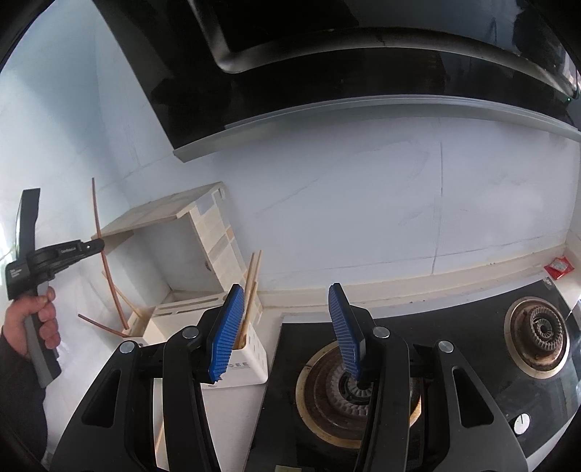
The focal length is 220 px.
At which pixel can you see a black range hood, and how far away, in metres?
(327, 73), 0.196 metres

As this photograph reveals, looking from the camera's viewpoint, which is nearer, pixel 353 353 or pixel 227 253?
pixel 353 353

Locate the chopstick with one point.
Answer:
(96, 219)

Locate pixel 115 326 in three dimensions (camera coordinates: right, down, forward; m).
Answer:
(-0.405, 0.200, 0.374)

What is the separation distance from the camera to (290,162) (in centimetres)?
35.4

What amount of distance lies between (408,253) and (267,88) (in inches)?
15.07

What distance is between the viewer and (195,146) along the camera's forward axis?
27.2cm

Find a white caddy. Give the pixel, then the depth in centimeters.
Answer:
(251,359), 30.1 centimeters

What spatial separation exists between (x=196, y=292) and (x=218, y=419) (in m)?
0.356

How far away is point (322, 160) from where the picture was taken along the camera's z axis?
0.345 metres

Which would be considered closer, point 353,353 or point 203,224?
point 353,353

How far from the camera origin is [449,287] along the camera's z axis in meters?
0.412

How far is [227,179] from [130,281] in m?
0.355

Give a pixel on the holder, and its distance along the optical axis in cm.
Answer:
[140,320], 31.5 cm

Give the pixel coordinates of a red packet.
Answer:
(559, 267)

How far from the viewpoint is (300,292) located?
49.4 centimetres

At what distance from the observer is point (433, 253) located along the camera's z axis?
0.397 metres

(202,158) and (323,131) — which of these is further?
(202,158)

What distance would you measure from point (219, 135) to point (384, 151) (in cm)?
24.8

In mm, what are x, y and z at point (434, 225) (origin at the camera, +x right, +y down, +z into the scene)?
(275, -29, 366)

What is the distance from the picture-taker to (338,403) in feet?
0.844

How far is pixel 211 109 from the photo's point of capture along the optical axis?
0.236 meters
